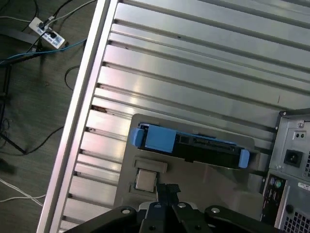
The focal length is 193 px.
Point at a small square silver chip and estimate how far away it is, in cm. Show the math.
Pixel: (145, 180)
Edge pixels: (144, 190), (148, 170)
Apparent span = sqrt((148 - 144)^2 + (190 - 170)^2) = 20 px
Real span ≈ 3.2 cm
Depth = focal length * real span / apparent span = 193 * 3.2 / 20 = 30.9 cm
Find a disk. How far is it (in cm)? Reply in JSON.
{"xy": [193, 145], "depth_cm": 18.4}
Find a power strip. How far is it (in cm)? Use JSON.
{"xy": [46, 29], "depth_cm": 116.4}
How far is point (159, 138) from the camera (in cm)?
17.9
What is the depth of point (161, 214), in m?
0.10
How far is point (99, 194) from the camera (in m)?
0.34
